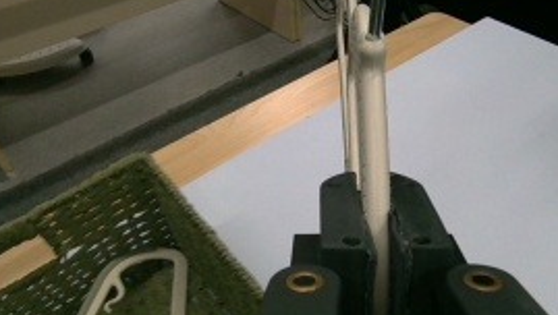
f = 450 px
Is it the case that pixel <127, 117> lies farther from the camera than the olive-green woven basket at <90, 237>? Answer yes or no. Yes
